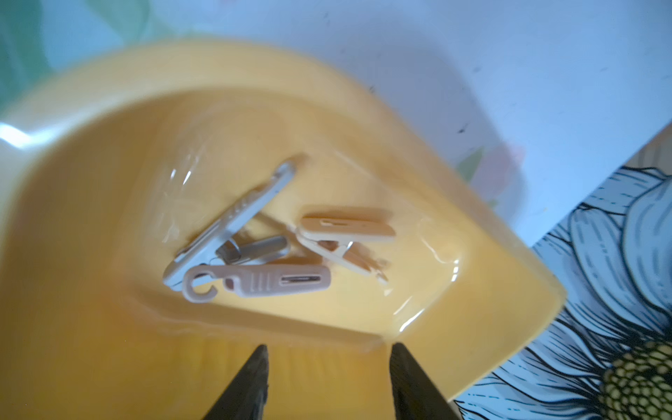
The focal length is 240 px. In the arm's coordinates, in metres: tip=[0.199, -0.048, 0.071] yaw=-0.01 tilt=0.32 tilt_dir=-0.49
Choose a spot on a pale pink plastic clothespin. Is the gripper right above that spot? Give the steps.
Pale pink plastic clothespin: at (320, 232)
Where the gripper would land: (308, 266)
Error right in the picture: about 0.008 m
Error up in the picture: about 0.021 m
Picture right, in the arm's axes = (cos(yaw), sin(yaw)) = (cos(-0.01), sin(-0.01)) = (1.000, -0.010)
Picture up, in the arm's axes = (-sin(yaw), cos(yaw)) = (0.010, 1.000)
Move = error right * picture right + error up * picture up = 0.008 * (1.000, -0.010) + 0.021 * (0.010, 1.000) = (0.008, 0.021) m
Target = tip + move = (0.199, -0.048) + (0.008, 0.021) = (0.207, -0.027) m
Length of the move = sqrt(0.008^2 + 0.021^2) = 0.022 m
Lined up (within 0.02 m)? 0.022 >= 0.02, so no
